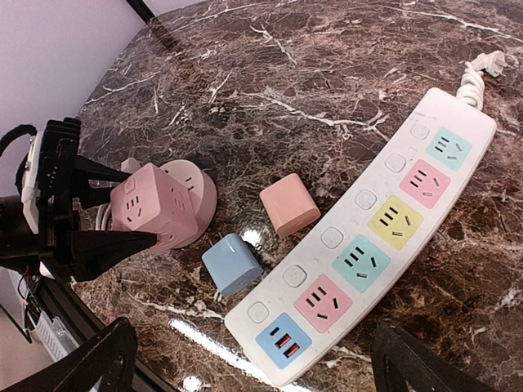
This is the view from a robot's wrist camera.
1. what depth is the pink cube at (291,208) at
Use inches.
9.5 in
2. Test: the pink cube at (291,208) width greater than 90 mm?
no
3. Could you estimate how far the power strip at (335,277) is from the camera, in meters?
0.199 m
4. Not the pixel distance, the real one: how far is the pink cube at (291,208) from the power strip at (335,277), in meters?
0.072 m
